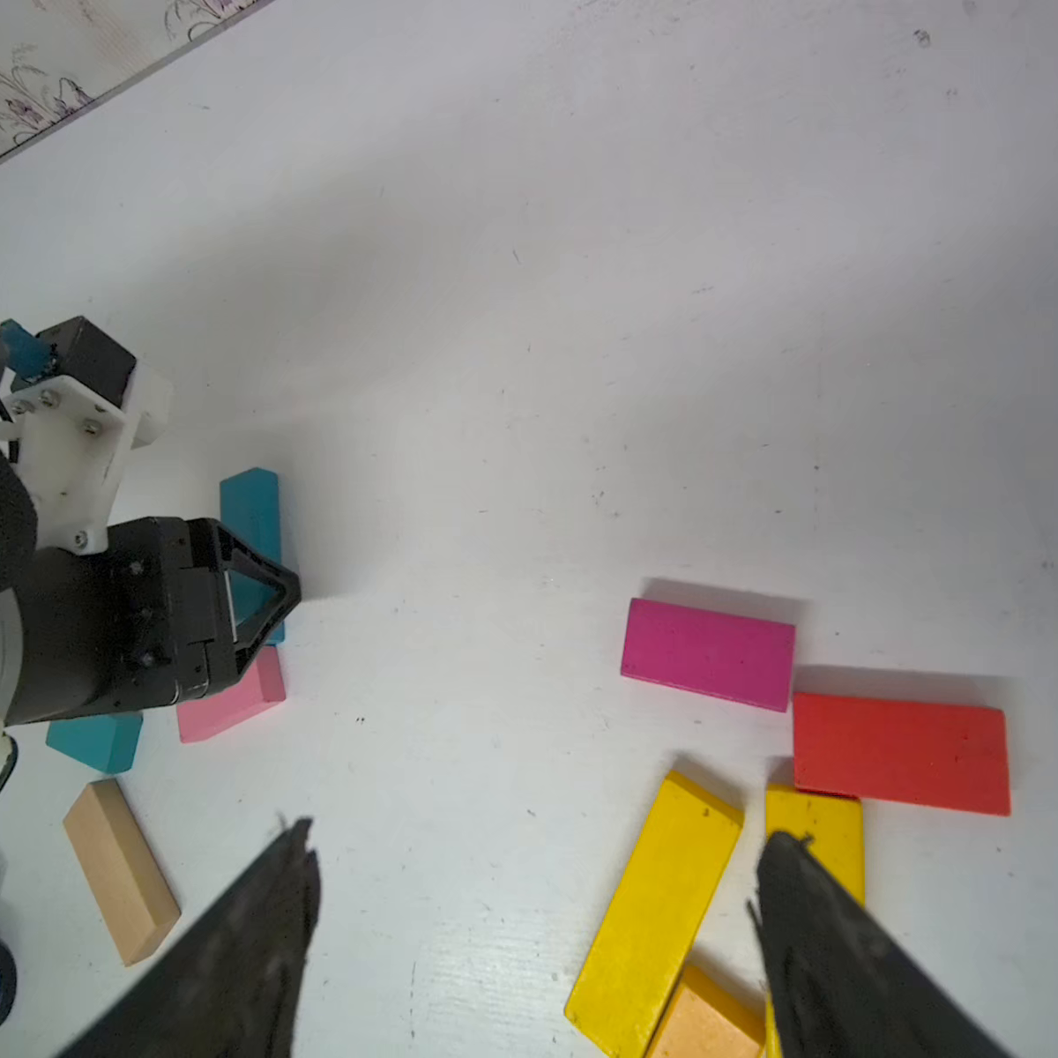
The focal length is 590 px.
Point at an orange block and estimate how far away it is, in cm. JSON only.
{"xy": [708, 1026], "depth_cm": 19.9}
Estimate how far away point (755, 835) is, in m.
0.21
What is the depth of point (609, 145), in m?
0.29
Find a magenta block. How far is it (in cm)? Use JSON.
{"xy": [703, 651], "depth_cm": 21.8}
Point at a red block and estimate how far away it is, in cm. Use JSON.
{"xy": [884, 751], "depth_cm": 19.5}
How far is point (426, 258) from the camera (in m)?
0.32
